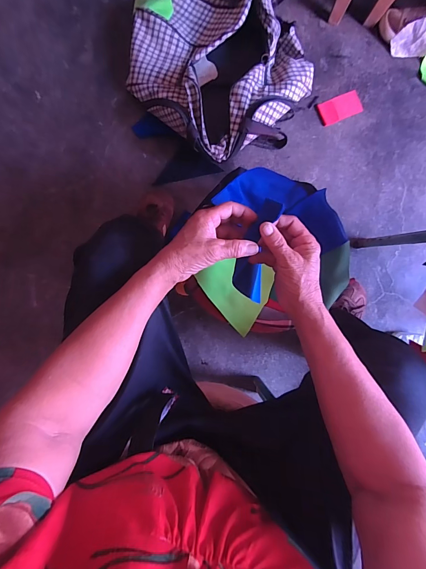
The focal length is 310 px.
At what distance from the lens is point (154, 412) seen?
37.5 centimetres

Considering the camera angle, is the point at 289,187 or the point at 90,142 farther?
the point at 90,142

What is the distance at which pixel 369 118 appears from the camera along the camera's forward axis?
856 mm

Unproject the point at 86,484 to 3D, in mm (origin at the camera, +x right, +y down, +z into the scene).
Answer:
(-121, 189, 316)

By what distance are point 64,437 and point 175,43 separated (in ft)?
2.893

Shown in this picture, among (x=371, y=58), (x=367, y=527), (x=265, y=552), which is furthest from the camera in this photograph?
(x=371, y=58)

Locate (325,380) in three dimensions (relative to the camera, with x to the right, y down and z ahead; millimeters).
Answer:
(127, 107, 367)

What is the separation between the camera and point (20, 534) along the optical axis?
8.72 inches

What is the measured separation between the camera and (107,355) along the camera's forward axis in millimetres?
324

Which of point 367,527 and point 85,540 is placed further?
point 367,527

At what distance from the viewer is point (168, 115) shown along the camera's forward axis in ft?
2.382

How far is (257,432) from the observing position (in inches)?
16.64

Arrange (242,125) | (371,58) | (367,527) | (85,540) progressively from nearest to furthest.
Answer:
(85,540) → (367,527) → (242,125) → (371,58)

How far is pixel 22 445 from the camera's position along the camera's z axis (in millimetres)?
268

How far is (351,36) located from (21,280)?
1111 mm

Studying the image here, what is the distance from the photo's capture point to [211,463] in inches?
15.05

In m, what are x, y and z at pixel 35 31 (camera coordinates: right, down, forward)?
(-0.465, -0.662, 0.756)

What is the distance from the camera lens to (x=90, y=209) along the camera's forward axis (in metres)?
0.785

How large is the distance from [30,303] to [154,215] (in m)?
0.379

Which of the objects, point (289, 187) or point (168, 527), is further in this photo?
point (289, 187)

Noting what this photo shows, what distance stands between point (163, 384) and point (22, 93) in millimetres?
823

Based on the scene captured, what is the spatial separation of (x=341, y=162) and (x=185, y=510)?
861 mm

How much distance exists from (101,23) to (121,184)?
443mm
